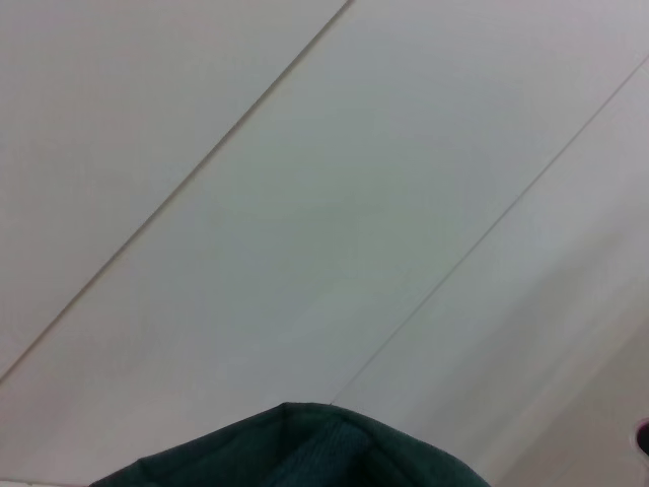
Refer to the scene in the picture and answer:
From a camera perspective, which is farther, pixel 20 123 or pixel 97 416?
pixel 97 416

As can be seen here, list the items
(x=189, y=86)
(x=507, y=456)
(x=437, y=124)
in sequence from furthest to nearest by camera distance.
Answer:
(x=507, y=456)
(x=437, y=124)
(x=189, y=86)

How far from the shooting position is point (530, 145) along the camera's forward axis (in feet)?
2.024

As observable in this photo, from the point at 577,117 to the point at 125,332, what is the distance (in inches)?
19.55

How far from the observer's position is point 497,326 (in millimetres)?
878

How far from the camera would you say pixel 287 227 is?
45.5 cm

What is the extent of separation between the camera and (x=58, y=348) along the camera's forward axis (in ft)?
1.278

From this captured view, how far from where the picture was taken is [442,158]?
1.738 feet

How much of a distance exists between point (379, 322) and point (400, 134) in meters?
0.236

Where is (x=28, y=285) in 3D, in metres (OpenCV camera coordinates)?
(-0.161, 0.022, 0.349)

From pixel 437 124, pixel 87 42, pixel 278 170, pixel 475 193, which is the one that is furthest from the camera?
pixel 475 193

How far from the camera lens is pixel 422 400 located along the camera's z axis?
86.5 cm

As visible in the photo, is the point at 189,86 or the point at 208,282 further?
the point at 208,282

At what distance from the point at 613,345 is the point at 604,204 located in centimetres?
78.5

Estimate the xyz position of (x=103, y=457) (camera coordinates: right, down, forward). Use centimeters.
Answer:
(-16.6, 16.4, 48.6)

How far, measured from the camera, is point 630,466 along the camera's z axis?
1.534 metres

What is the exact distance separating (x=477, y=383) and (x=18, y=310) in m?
0.773

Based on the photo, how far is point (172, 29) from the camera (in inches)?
12.21

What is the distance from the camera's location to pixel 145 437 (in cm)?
50.5

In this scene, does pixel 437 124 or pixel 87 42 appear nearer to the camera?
pixel 87 42

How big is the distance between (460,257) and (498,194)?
0.080 metres

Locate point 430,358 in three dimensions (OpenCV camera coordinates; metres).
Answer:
(0.144, 0.144, 0.792)

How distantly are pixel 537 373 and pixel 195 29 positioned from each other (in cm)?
106.8
